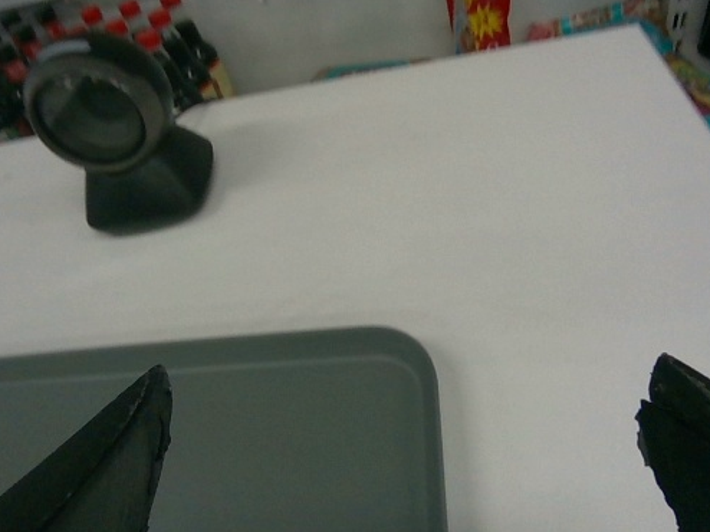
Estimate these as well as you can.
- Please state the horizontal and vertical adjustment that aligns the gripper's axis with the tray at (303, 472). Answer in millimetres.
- Go 33 millimetres to the left and 160 millimetres down.
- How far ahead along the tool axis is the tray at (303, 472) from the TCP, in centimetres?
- About 10.8 centimetres along the axis.
